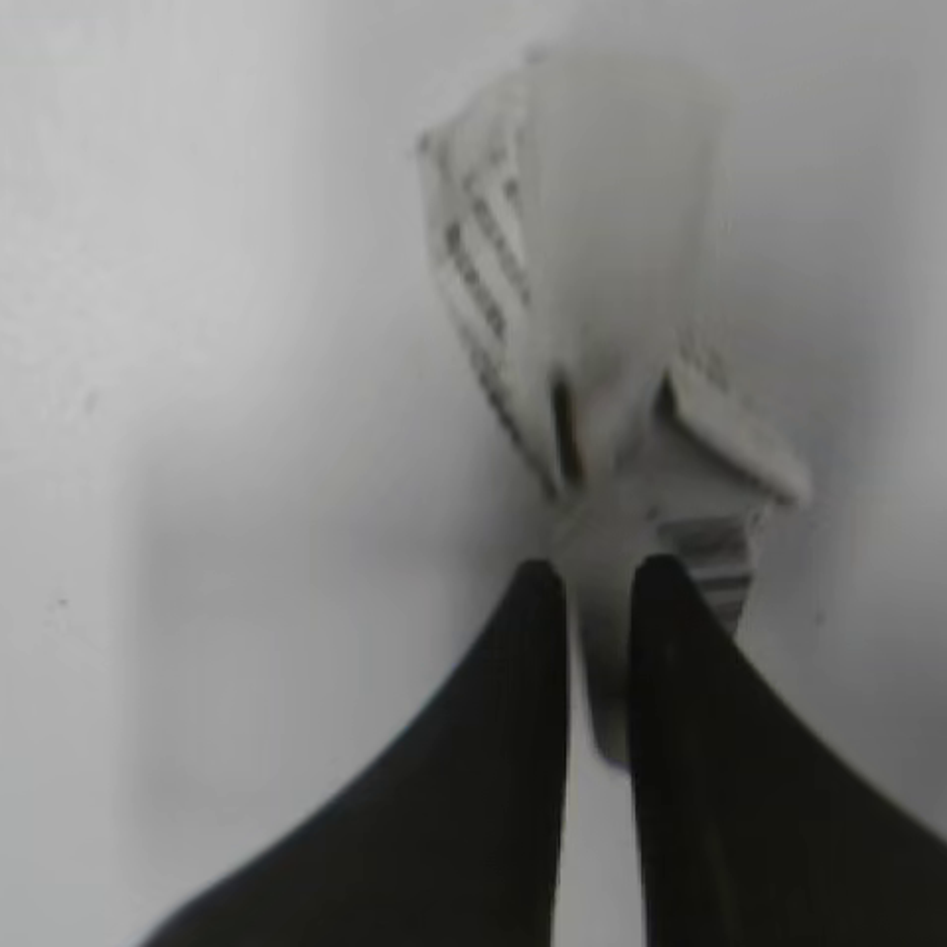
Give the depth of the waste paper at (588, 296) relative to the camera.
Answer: around 4.5 in
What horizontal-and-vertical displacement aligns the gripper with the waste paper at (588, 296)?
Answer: left: 0.1 in / up: 1.6 in
